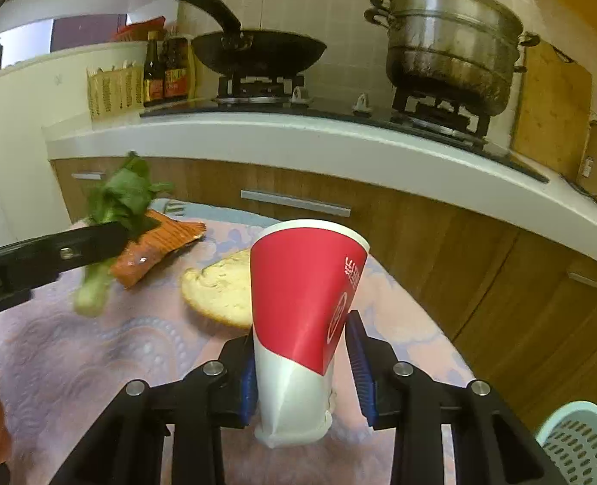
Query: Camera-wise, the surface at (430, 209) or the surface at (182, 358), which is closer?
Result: The surface at (182, 358)
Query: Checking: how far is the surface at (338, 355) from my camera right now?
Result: Approximately 16.7 centimeters
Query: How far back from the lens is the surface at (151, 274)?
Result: Approximately 21.6 centimeters
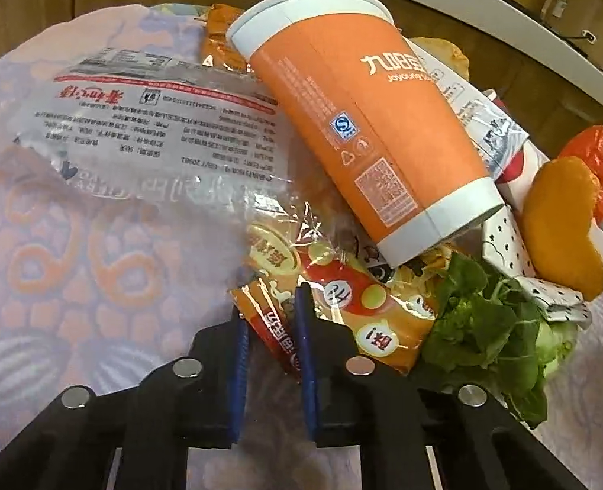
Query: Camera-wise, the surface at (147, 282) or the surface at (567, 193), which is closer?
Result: The surface at (147, 282)
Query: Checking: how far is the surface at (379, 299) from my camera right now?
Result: Approximately 12.5 centimeters
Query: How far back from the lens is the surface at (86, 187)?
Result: Approximately 12.9 centimeters
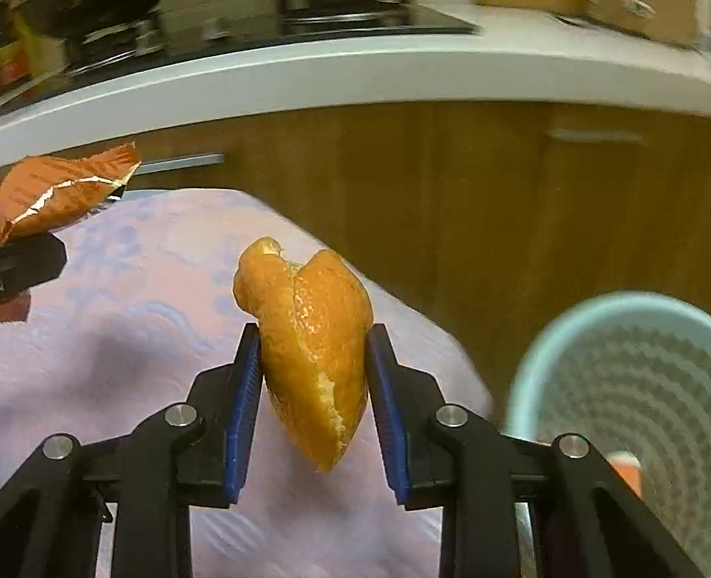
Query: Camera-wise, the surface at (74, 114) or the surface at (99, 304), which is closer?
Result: The surface at (99, 304)
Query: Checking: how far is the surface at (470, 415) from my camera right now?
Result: Approximately 8.4 centimeters
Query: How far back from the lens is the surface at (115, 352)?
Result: Approximately 22.9 centimeters
